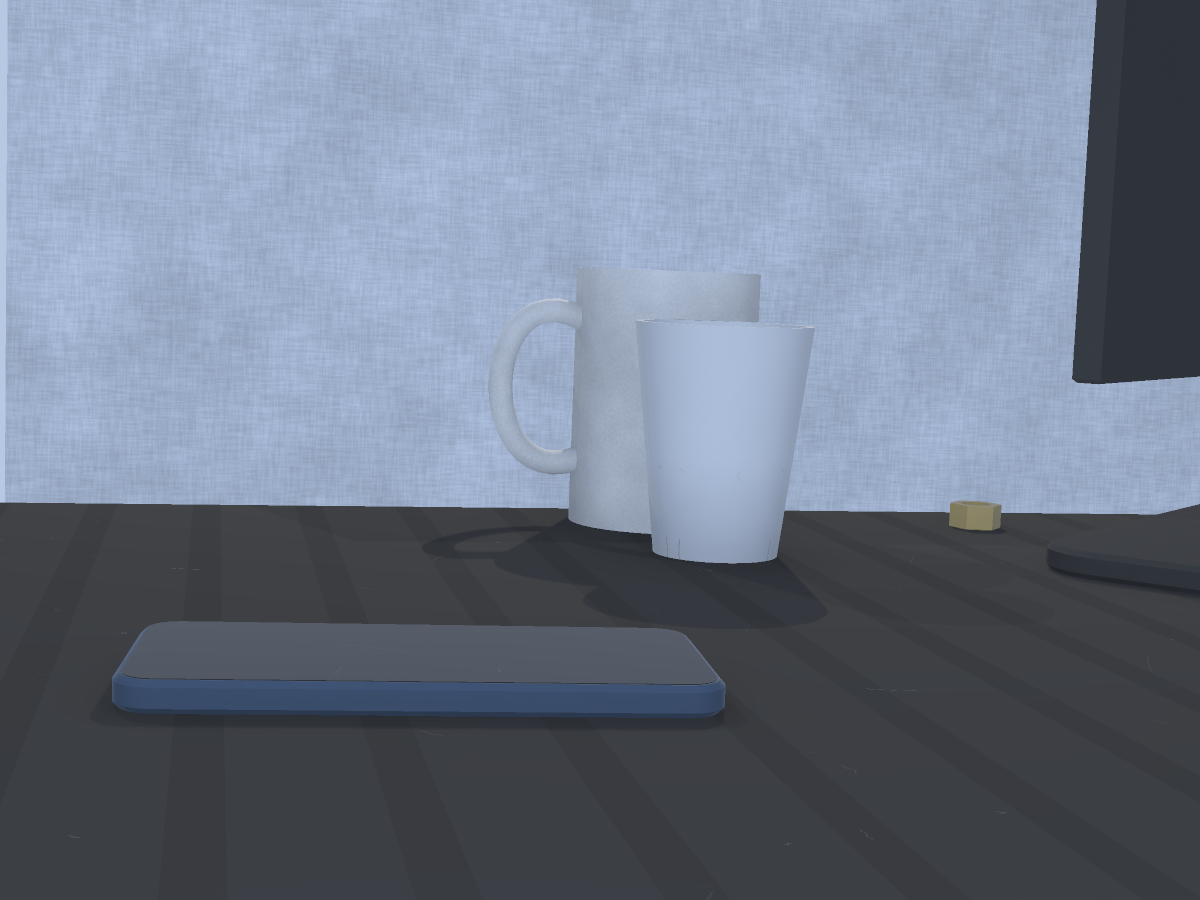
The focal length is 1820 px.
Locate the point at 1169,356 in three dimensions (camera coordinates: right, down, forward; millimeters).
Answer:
(163, -27, 522)

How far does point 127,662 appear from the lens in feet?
1.420

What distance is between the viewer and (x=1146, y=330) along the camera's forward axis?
1.657 feet

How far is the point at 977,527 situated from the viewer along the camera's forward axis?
30.62 inches

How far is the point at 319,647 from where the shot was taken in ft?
1.501

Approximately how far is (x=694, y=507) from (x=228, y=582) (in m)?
0.173

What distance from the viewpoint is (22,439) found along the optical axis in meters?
1.075

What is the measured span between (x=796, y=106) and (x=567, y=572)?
59.5 cm

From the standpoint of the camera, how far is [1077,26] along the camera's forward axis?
1183 millimetres

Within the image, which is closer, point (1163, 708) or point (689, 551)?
point (1163, 708)

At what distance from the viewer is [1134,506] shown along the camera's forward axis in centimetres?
122.8

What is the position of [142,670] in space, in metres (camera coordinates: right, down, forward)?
(-0.107, 0.052, 0.425)

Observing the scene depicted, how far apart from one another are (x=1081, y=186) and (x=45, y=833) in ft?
3.250

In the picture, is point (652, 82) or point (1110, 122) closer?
point (1110, 122)

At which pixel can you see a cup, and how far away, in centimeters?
[720,433], 65.4 centimeters

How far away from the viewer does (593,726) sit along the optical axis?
16.64 inches

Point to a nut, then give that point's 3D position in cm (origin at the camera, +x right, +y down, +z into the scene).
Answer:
[975,515], at (16.1, 2.8, 77.7)

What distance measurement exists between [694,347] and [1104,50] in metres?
0.211

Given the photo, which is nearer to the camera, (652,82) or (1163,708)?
(1163,708)
